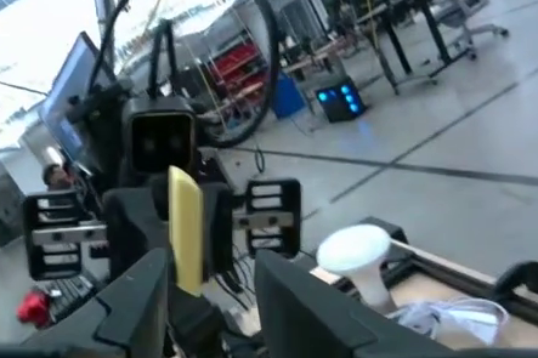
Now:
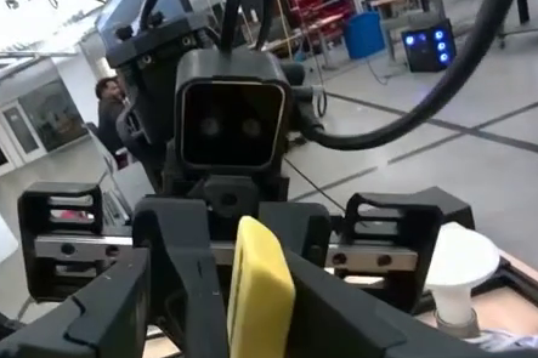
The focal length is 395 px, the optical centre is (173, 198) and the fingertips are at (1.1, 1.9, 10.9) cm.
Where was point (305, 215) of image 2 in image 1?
[215, 191]
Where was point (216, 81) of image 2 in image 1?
[149, 114]
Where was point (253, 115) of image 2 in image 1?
[175, 134]
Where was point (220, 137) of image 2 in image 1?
[155, 152]
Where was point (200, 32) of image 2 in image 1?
[130, 91]
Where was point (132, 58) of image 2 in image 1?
[84, 114]
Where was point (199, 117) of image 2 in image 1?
[141, 138]
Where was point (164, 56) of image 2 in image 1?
[105, 110]
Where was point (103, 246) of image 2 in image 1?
[83, 231]
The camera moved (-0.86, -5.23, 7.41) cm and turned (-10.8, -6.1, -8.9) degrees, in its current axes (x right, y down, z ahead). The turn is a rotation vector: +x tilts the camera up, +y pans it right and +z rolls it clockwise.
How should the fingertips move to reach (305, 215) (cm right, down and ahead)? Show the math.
In image 1: (215, 191)
Lens distortion: small
With the camera's turn undone = (215, 191) rotated by (10.8, 6.1, 8.9) degrees = (266, 125)
Disparity in y = 125 - 215 = -90 px
Pixels from centre = 125 - 198 = -73 px
Depth = (focal length × move down - pixels from centre × move ahead) / disparity = (395 × (-5.23) - (-73) × 7.41) / (-90) = (-2065.85 - (-540.93)) / (-90) = -1524.92 / (-90) = 16.9 cm
Right of the camera = (x - centre x) × depth / focal length = (305 - 173) × 16.9 / 395 = 5.6 cm
Down from the camera = (y - centre y) × depth / focal length = (215 - 198) × 16.9 / 395 = 0.7 cm
Offset = (right, down, depth) - fingertips = (5.6, 0.7, 16.9) - (1.1, 1.9, 10.9) = (4.5, -1.2, 6.0) cm
Is that point where the fingertips would close? no
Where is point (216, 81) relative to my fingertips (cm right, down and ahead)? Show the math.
In image 1: (149, 114)
Lens distortion: small
With the camera's turn undone = (149, 114) rotated by (10.8, 6.1, 8.9) degrees = (211, 32)
Disparity in y = 32 - 81 = -49 px
Pixels from centre = 32 - 198 = -166 px
Depth = (focal length × move down - pixels from centre × move ahead) / disparity = (395 × (-5.23) - (-166) × 7.41) / (-49) = (-2065.85 - (-1230.06)) / (-49) = -835.79 / (-49) = 17.1 cm
Right of the camera = (x - centre x) × depth / focal length = (216 - 173) × 17.1 / 395 = 1.9 cm
Down from the camera = (y - centre y) × depth / focal length = (81 - 198) × 17.1 / 395 = -5.1 cm
Offset = (right, down, depth) - fingertips = (1.9, -5.1, 17.1) - (1.1, 1.9, 10.9) = (0.8, -7.0, 6.2) cm
Is that point where the fingertips would close? no
